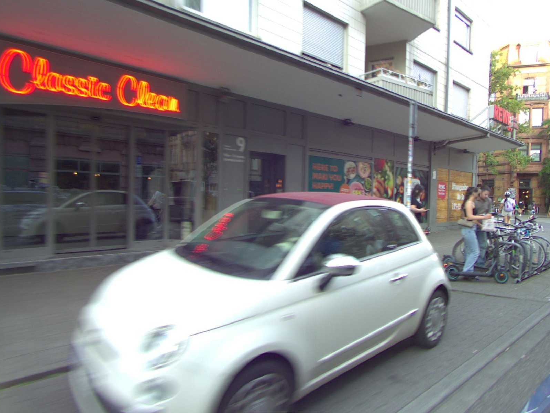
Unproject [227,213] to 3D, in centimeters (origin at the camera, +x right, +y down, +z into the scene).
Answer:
(-45, 7, 329)

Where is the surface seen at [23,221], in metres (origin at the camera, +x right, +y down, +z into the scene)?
(-5.50, 0.31, 7.68)

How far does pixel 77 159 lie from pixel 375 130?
10530mm

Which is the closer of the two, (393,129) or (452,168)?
(393,129)

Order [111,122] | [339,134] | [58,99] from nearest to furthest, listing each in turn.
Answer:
[58,99], [111,122], [339,134]

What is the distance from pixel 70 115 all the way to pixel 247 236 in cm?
453

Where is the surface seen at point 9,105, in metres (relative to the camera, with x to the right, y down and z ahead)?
(-4.18, -1.54, 5.53)

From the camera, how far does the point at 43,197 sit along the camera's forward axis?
25.8 feet

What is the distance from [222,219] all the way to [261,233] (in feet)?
2.12

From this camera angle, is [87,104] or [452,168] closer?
[87,104]

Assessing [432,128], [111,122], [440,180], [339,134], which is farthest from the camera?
[440,180]

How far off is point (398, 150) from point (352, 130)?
8.01 ft

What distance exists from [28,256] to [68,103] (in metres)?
2.47

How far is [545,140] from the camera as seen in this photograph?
34933 millimetres

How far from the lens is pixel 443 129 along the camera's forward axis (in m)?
11.3

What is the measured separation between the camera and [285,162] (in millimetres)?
8486

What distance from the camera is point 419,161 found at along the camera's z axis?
40.4 ft

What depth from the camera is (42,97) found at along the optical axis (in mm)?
5347

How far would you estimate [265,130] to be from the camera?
26.4 ft

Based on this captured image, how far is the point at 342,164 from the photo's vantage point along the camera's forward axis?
974 cm

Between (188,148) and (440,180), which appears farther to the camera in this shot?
(440,180)

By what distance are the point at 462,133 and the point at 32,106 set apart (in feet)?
40.5

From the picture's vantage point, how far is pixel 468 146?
14459mm
